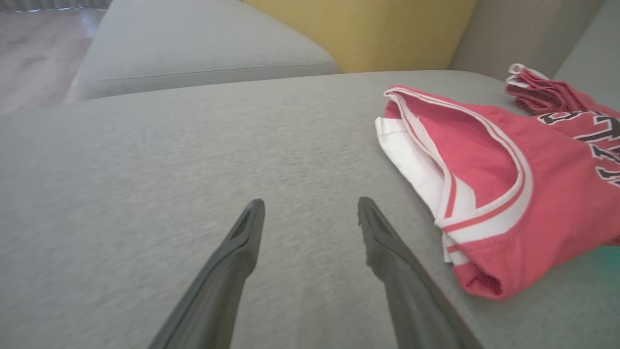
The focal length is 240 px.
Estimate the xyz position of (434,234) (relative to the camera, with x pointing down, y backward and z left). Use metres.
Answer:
(0.034, -0.161, -0.085)

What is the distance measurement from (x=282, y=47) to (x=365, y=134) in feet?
1.423

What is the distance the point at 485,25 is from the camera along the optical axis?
0.584 meters

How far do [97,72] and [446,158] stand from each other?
555 millimetres

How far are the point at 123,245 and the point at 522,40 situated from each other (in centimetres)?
82.2

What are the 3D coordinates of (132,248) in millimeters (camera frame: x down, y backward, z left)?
(35, -129, 99)

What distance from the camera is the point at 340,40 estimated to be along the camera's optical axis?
0.630 meters

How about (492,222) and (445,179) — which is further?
(445,179)

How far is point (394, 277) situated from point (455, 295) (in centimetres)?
9.2

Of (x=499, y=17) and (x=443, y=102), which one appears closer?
(x=443, y=102)

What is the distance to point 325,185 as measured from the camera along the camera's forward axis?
180 mm

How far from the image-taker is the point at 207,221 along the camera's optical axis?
0.480ft

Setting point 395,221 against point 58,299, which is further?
point 395,221

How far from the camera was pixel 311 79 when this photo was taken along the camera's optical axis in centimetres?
36.2

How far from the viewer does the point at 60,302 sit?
0.106 m

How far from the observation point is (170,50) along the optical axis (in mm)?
453

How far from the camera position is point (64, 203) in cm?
14.4

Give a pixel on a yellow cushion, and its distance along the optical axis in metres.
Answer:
(363,29), 0.554 metres
